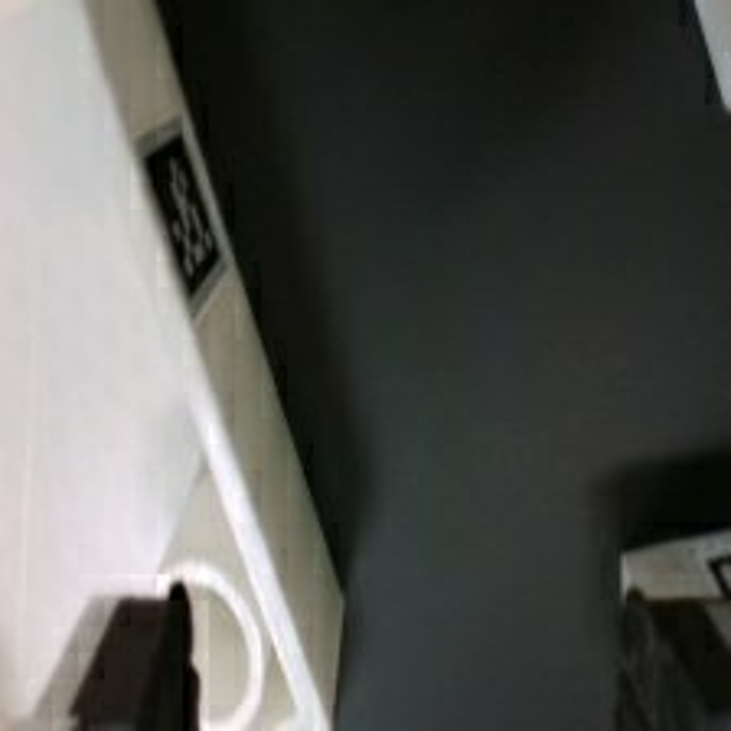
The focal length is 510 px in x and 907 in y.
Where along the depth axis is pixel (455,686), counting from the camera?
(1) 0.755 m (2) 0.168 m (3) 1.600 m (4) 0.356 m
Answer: (2) 0.168 m
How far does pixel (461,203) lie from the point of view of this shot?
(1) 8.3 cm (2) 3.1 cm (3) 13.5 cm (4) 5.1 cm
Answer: (3) 13.5 cm
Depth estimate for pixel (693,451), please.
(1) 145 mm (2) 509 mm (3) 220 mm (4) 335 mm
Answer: (1) 145 mm
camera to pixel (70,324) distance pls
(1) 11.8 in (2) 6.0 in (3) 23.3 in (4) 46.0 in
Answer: (2) 6.0 in
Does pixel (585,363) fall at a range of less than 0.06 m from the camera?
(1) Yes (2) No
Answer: (2) No
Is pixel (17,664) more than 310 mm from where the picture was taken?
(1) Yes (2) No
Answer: (2) No
